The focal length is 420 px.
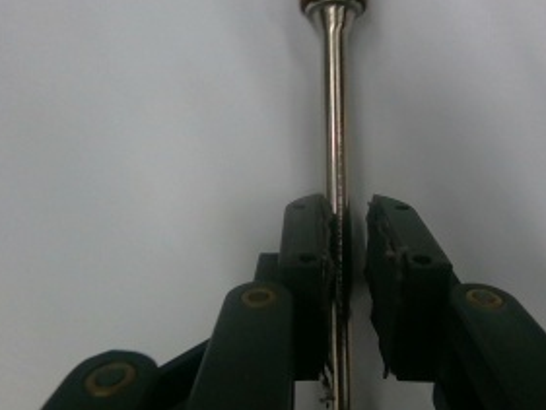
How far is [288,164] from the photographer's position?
0.378ft

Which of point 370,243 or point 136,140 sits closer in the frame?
point 370,243

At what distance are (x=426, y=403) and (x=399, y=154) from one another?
0.068 meters

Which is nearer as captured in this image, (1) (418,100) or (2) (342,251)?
(2) (342,251)

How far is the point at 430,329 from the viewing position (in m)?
0.071

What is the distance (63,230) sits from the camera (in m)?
0.115

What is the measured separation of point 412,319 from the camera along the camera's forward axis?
0.233ft

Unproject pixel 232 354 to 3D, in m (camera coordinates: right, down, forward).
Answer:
(-0.005, 0.020, 0.055)

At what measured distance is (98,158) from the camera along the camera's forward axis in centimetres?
11.6

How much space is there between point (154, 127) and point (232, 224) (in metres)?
0.033

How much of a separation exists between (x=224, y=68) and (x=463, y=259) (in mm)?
84

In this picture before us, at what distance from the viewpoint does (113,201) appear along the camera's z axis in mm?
115

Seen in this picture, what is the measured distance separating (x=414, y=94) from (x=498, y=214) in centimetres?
4.1

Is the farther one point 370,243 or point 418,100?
point 418,100

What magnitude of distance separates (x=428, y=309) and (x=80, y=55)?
0.109m

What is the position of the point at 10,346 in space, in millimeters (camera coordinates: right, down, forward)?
(-67, 37, 113)

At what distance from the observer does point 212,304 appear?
0.370 ft

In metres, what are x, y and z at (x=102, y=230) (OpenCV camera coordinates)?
(-0.045, 0.007, 0.115)

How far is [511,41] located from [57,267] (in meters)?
0.140

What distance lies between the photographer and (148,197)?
0.115 meters

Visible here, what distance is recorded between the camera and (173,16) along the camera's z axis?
119mm
